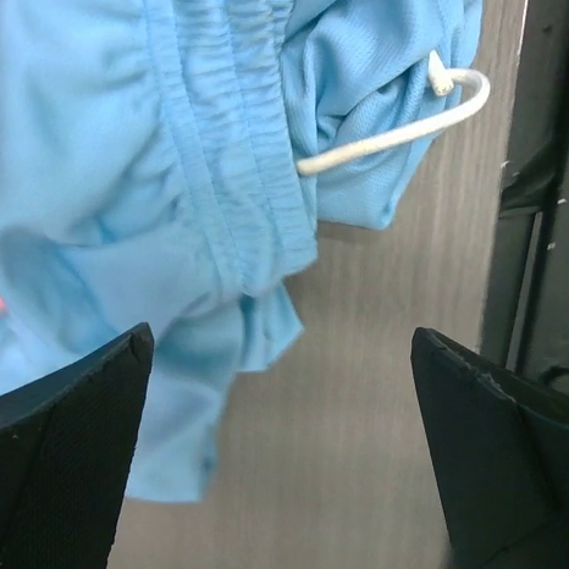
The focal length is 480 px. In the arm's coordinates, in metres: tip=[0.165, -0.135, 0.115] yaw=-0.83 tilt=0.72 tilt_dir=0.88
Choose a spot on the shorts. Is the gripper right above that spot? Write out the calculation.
Shorts: pixel (141, 154)
Spot straight below the gripper: (315, 278)
Offset right in the image ≈ -0.057 m
Offset up in the image ≈ 0.058 m
Image right, in the arm's axes = (cos(yaw), sin(yaw)) = (cos(-0.83), sin(-0.83)) = (0.675, -0.738)
Image up, in the arm's axes = (-sin(yaw), cos(yaw)) = (0.738, 0.675)
Move = offset right × image right + offset up × image up = -0.057 × (0.675, -0.738) + 0.058 × (0.738, 0.675) = (0.004, 0.081) m
New position = tip + move = (0.165, -0.135) + (0.004, 0.081) = (0.169, -0.054) m
Length of the move = √(0.004² + 0.081²) = 0.081 m
Lined up (within 0.02 m)? 0.081 ≥ 0.02, so no
